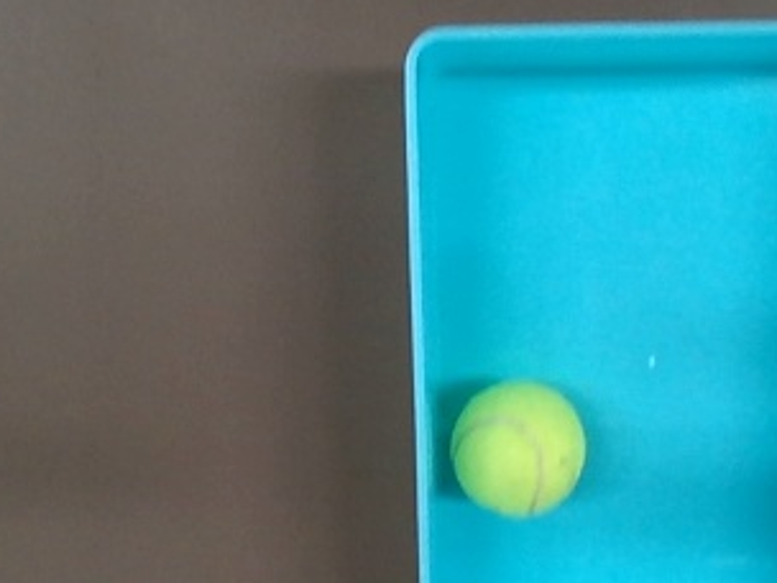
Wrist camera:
The physical width of the ball comes out to 6.2cm.
In this image, the depth of the ball is roughly 45.1cm.
Straight-line distance, the blue bin at (x=711, y=228) to the ball at (x=520, y=438): 14.6cm.
In this image, the depth of the blue bin is roughly 49.1cm.
